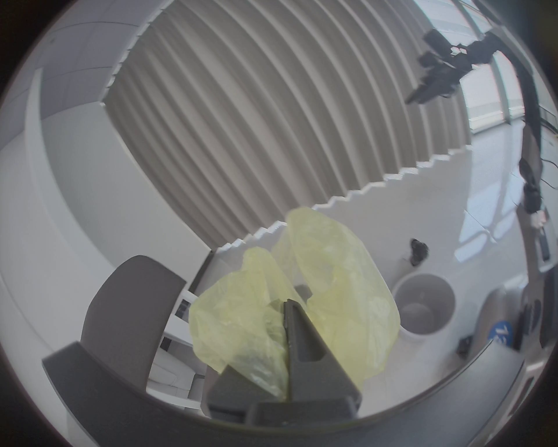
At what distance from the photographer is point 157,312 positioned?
30.6 centimetres

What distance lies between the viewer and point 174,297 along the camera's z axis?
367mm

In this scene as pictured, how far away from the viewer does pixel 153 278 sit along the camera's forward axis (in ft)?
1.123
